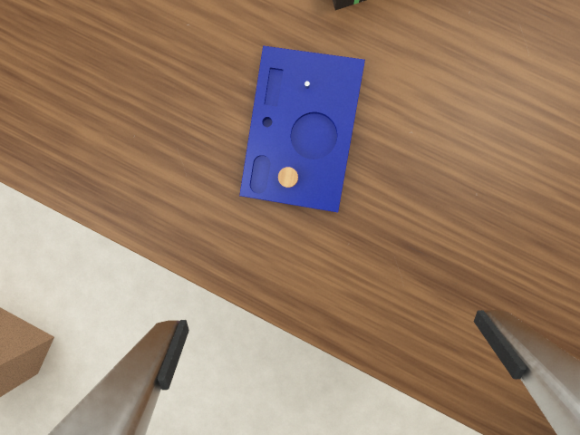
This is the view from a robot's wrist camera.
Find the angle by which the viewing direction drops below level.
85 degrees
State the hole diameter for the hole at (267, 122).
1.1 cm
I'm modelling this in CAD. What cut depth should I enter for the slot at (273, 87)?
0.4 cm
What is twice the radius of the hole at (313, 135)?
4.8 cm
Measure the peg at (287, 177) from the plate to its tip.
0.8 cm
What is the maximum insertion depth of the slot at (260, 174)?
0.5 cm
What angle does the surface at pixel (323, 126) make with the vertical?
90 degrees
